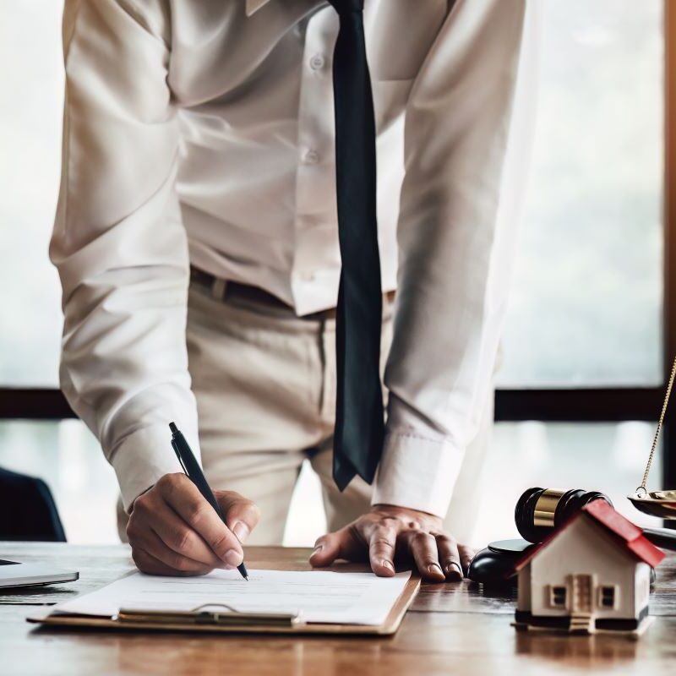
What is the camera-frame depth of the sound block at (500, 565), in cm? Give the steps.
Edge pixels: (467, 577), (534, 545)
True size across the line of sight ~ 5.3 cm
Size in pixels = sqrt((534 - 467)**2 + (577 - 545)**2) = 74 px
Focal length ~ 1890 px
Distance = focal length * true size / size in pixels = 1890 * 5.3 / 74 = 135.4 cm
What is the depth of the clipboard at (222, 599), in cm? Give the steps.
Edge pixels: (29, 616), (400, 623)
True size across the line of sight ~ 23.7 cm
Size in pixels = sqrt((400 - 29)**2 + (623 - 616)**2) = 371 px
Distance = focal length * true size / size in pixels = 1890 * 23.7 / 371 = 120.7 cm
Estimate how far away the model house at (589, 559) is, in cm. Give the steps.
Edge pixels: (517, 565), (659, 564)
True size across the line of sight ~ 9.1 cm
Size in pixels = sqrt((659 - 517)**2 + (565 - 564)**2) = 142 px
Distance = focal length * true size / size in pixels = 1890 * 9.1 / 142 = 121.1 cm
